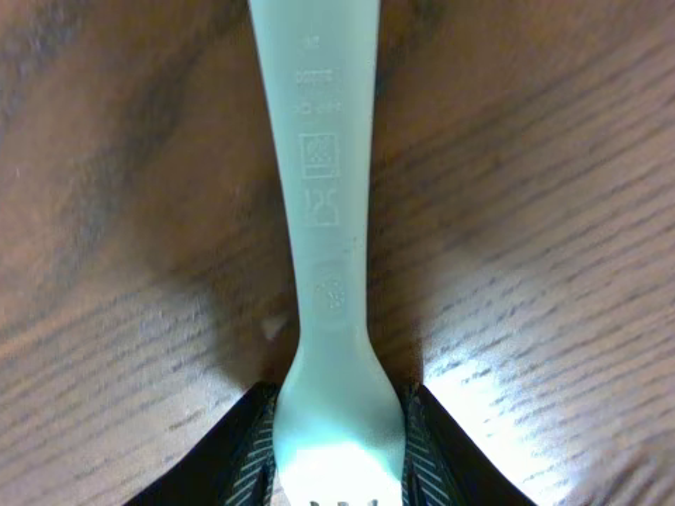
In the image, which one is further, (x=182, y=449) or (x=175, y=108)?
(x=182, y=449)

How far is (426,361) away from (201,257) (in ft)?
0.158

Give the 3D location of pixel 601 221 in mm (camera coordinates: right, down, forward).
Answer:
(46, -6, 80)

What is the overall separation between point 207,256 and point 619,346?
8.1 centimetres

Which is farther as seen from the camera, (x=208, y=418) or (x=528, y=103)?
(x=208, y=418)

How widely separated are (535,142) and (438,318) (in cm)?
3.6

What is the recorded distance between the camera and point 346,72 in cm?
6.8

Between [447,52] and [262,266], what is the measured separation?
1.89 inches

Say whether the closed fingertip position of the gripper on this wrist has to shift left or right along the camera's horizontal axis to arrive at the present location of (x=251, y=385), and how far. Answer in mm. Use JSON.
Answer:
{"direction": "left", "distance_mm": 18}

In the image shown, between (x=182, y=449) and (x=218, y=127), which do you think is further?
(x=182, y=449)

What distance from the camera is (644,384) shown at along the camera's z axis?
91 millimetres

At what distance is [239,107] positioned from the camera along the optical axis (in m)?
0.075

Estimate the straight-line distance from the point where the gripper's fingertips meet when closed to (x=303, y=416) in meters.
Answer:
0.013

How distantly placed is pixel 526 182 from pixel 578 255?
0.057ft

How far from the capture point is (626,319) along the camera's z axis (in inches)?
3.40

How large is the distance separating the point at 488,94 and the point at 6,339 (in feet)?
0.339

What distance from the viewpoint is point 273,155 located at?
0.253 ft

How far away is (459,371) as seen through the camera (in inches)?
3.61

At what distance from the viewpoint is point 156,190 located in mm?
80

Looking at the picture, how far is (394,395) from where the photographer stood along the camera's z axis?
0.285ft

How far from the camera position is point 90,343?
3.63 inches

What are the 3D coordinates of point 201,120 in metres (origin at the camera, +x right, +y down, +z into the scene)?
(-0.022, -0.022, 0.075)

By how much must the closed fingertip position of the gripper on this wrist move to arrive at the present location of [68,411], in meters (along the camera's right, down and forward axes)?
(-0.058, 0.000, 0.004)

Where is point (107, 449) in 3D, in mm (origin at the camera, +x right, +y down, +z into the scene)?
(-52, 44, 102)
